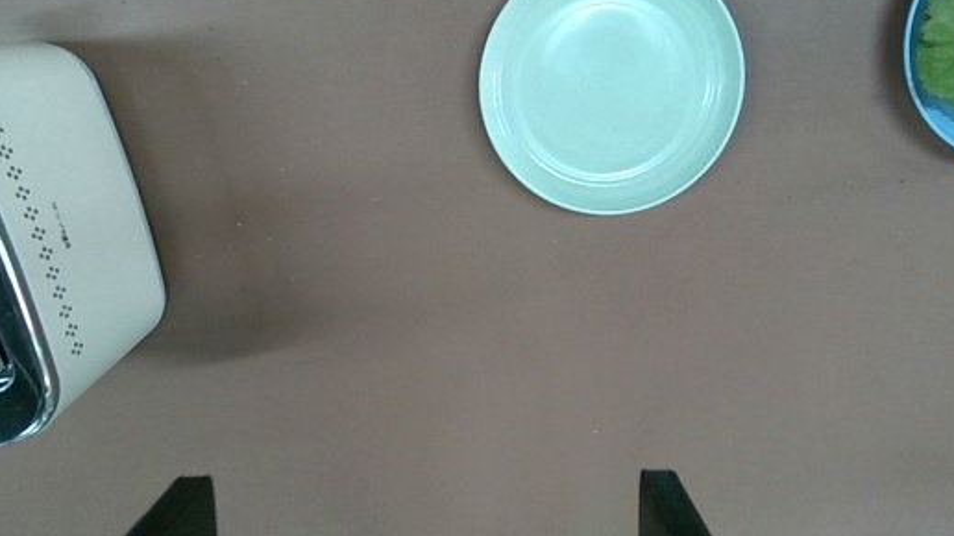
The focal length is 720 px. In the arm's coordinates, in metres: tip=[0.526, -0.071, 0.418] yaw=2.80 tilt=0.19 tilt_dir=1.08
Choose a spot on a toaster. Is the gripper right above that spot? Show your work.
Toaster: at (21, 283)
Where the gripper would land: (478, 152)
Offset right in the picture ≈ -0.267 m
Offset up in the picture ≈ -0.042 m
Picture right, in the arm's axes = (cos(yaw), sin(yaw)) = (cos(2.80), sin(2.80)) = (-0.942, 0.335)
Picture up, in the arm's axes = (-sin(yaw), cos(yaw)) = (-0.335, -0.942)
Move = offset right * picture right + offset up * picture up = -0.267 * (-0.942, 0.335) + (-0.042) * (-0.335, -0.942) = (0.266, -0.050) m
Target = tip + move = (0.526, -0.071) + (0.266, -0.050) = (0.792, -0.121) m
Length of the move = sqrt(0.266^2 + (-0.050)^2) = 0.271 m
Lined up (within 0.02 m)? 0.271 >= 0.02, so no
